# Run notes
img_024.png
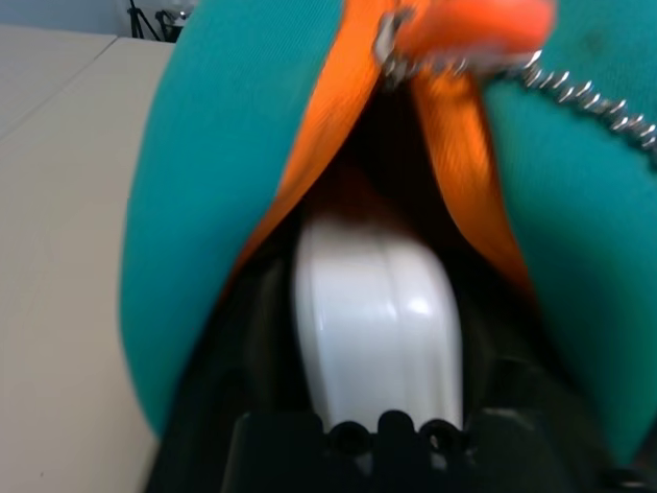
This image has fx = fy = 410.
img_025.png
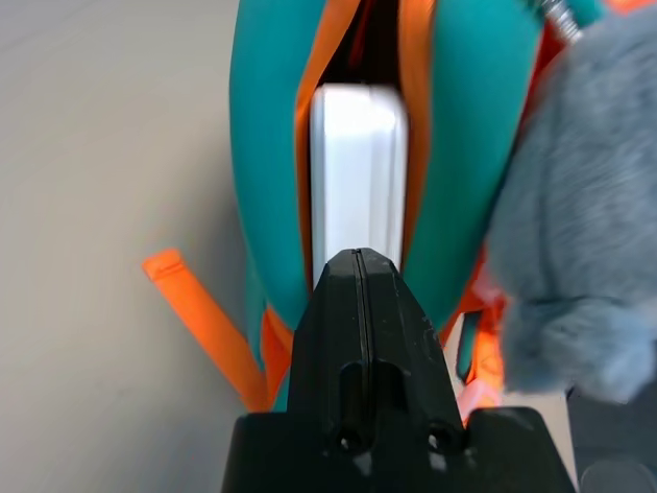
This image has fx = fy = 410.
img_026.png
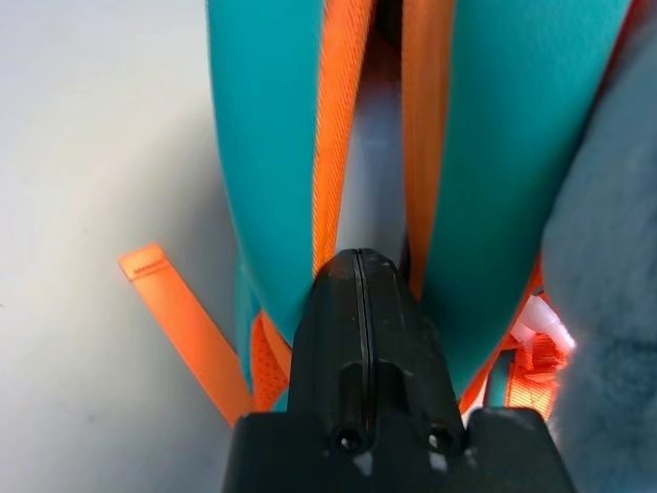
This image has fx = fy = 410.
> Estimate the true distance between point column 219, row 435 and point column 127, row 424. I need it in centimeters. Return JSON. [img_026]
{"result_cm": 4.5}
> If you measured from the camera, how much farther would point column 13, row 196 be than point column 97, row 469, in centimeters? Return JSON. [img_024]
{"result_cm": 13.0}
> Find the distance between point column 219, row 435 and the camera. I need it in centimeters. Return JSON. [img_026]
{"result_cm": 20.7}
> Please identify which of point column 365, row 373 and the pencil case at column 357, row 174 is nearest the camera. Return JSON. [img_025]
{"result": "point column 365, row 373"}
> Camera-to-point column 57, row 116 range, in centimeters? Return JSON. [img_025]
{"result_cm": 37.2}
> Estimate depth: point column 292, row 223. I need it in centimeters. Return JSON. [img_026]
{"result_cm": 9.7}
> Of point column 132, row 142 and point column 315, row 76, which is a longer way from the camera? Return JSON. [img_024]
{"result": "point column 132, row 142"}
